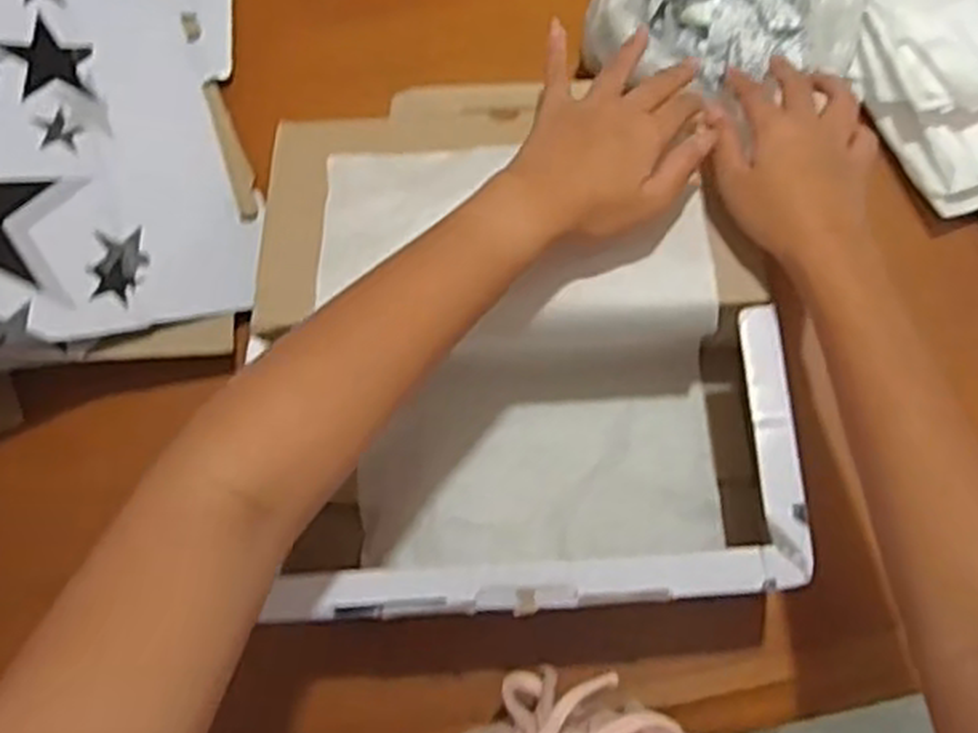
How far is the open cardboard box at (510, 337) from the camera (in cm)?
55.0
